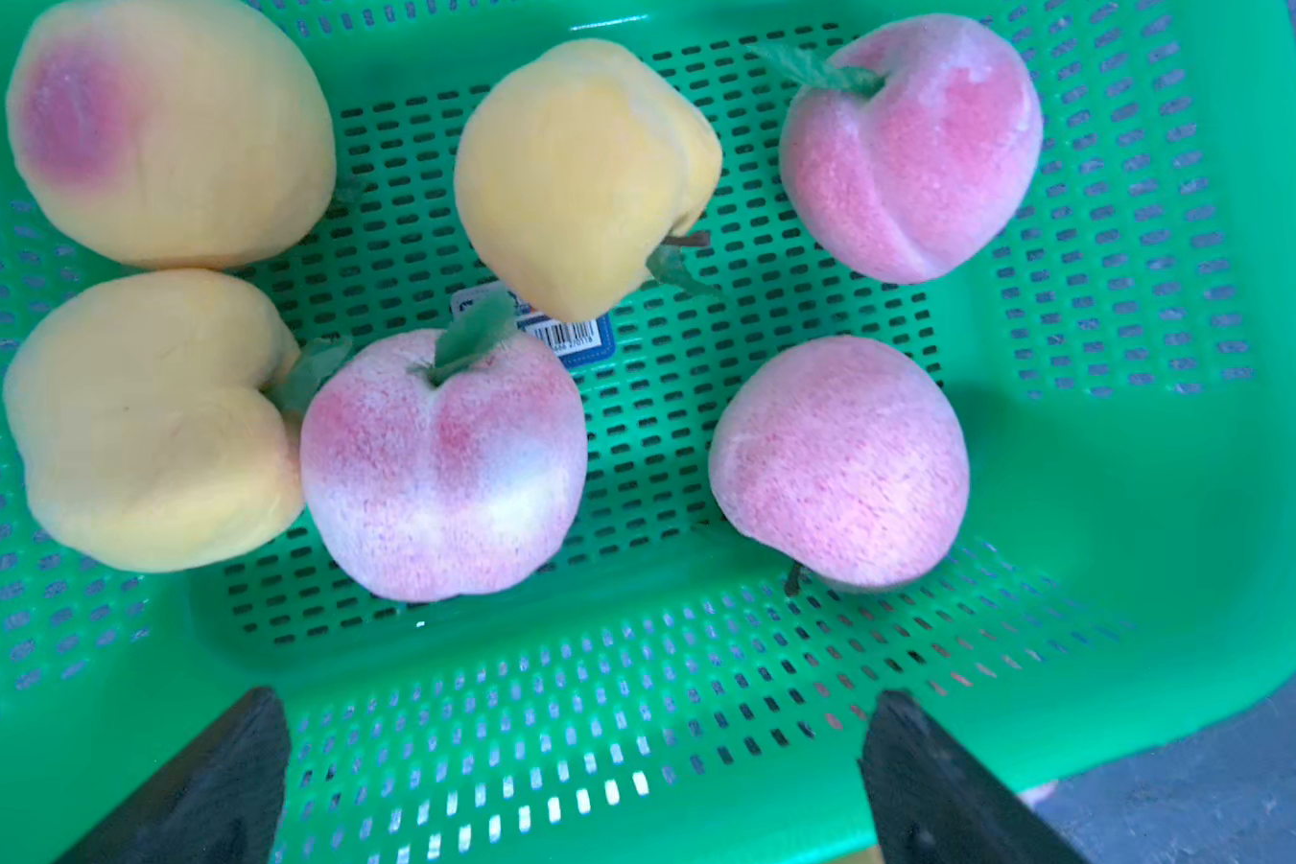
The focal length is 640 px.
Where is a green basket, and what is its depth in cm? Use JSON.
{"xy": [574, 754], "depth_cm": 16.7}
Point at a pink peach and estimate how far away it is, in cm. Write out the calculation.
Pixel: (439, 470)
Opposite edges: (303, 480), (587, 446)
Span in the image = √((587 − 303)² + (480 − 446)²) = 286 px
Real span ≈ 7.2 cm
Distance from the camera = focal length × real span ÷ span in the image = 640 × 7.2 ÷ 286 = 16.1 cm
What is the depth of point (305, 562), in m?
0.22
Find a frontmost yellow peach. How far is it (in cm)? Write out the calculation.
Pixel: (586, 162)
Opposite edges: (494, 270), (662, 78)
Span in the image = √((662 − 494)² + (270 − 78)²) = 255 px
Real span ≈ 6.7 cm
Distance from the camera = focal length × real span ÷ span in the image = 640 × 6.7 ÷ 255 = 16.8 cm
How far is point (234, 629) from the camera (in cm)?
21.8
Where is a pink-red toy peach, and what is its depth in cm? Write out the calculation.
Pixel: (836, 442)
Opposite edges: (794, 559), (904, 356)
Span in the image = √((904 − 794)² + (559 − 356)²) = 231 px
Real span ≈ 6.4 cm
Distance from the camera = focal length × real span ÷ span in the image = 640 × 6.4 ÷ 231 = 17.7 cm
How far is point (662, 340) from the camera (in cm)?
23.9
